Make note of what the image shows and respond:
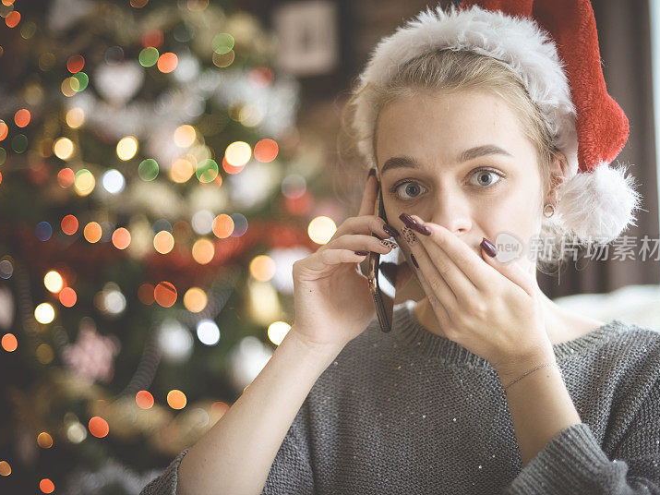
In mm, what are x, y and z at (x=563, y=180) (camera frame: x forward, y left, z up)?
(1005, -437, 125)

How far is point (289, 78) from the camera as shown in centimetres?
299

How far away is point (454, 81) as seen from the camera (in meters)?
0.91

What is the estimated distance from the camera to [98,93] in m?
2.07

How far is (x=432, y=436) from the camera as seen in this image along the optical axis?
38.6 inches

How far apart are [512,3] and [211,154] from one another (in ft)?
4.40

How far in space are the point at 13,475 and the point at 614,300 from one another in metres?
2.37

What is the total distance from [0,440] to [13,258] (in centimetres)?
78

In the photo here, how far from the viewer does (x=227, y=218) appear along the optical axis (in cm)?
206

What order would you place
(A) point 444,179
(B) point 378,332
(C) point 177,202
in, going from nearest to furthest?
(A) point 444,179
(B) point 378,332
(C) point 177,202

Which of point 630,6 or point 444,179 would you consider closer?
point 444,179

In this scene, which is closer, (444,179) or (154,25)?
(444,179)

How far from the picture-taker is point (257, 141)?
209 centimetres

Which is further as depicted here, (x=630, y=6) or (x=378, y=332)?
(x=630, y=6)

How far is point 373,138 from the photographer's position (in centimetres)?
111

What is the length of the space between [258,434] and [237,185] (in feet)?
4.27

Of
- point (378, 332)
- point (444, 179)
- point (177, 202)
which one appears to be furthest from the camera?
point (177, 202)

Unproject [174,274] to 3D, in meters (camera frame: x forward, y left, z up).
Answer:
(2.04, 0.59, -0.10)

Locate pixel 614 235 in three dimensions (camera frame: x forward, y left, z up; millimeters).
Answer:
(1018, -540, 24)

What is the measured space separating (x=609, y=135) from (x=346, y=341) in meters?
0.61

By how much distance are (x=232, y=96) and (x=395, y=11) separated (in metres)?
1.42

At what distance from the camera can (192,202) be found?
6.60 ft

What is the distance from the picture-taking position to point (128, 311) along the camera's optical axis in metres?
2.07
